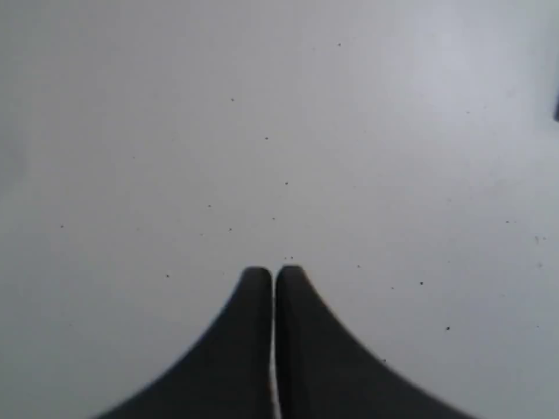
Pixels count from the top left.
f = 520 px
**Question:** Is it pixel (229, 383) or pixel (397, 95) that's closer to the camera? Return JSON.
**Answer:** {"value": "pixel (229, 383)"}

**Question:** distance camera pixel (460, 242)
Answer in mm. No need to be exact. Return JSON.
**Answer:** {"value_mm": 242}

**Question:** Between pixel (397, 95) and pixel (242, 181), what's the distance? Answer in mm. No need to be exact. Return JSON.
**Answer:** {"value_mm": 81}

**Question:** please estimate depth for pixel (242, 181)
Answer in mm. No need to be exact. Return JSON.
**Answer:** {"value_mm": 238}

**Question:** Roughly how far is pixel (460, 242) from pixel (135, 201) in the actual scene? Answer in mm. No need to be exact. Return JSON.
**Answer:** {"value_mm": 149}

**Question:** How far does the camera sit from pixel (121, 35)? Answer in mm. No need to be exact. Return JSON.
**Answer:** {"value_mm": 234}

**Question:** Range to pixel (135, 201)? Answer in mm. No need to be exact. Return JSON.
**Answer:** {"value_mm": 237}

